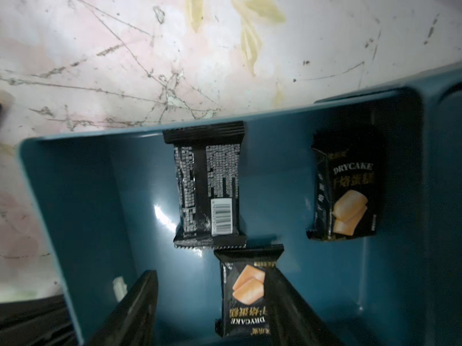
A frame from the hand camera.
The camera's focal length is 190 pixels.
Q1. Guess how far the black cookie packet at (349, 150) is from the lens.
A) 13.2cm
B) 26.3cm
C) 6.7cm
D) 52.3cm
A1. A) 13.2cm

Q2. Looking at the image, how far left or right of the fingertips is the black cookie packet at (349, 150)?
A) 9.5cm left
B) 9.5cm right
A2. B) 9.5cm right

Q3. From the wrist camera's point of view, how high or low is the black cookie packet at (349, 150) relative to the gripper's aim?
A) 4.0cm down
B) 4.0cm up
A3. B) 4.0cm up

